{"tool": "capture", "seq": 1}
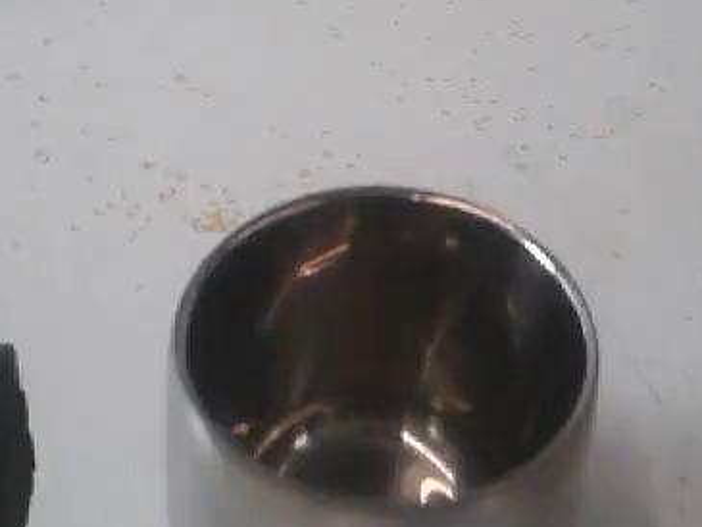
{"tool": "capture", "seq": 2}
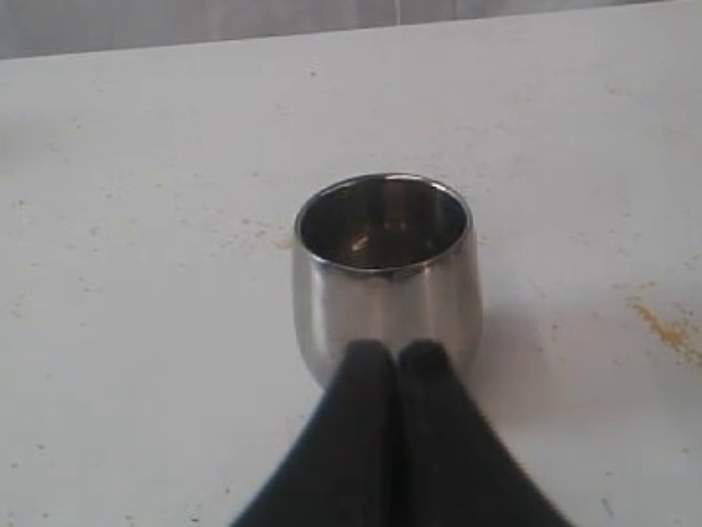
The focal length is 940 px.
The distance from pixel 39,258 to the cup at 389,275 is 233 mm.
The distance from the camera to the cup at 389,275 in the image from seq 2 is 329 mm.
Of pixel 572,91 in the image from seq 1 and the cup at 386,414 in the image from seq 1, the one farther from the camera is pixel 572,91 in the image from seq 1.
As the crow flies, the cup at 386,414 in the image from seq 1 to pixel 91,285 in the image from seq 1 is 97 mm.
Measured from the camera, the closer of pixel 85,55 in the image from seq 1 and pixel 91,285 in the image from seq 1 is pixel 91,285 in the image from seq 1.
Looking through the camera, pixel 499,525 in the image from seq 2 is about 79 mm away.
